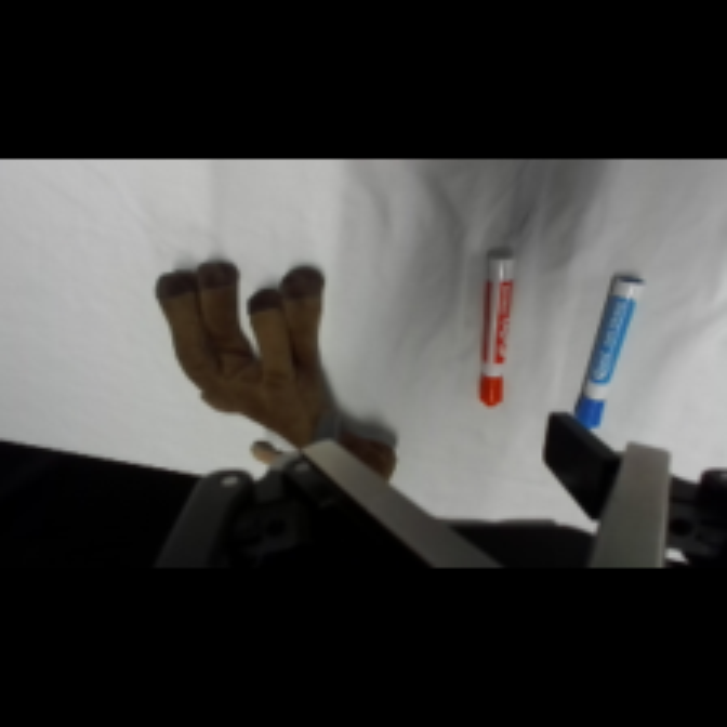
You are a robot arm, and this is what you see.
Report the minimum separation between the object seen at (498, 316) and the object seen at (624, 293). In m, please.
0.061 m
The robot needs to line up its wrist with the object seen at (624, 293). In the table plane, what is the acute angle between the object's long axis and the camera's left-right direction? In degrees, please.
87 deg
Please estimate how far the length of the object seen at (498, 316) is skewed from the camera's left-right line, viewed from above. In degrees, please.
87 deg
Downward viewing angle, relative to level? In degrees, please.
66 deg
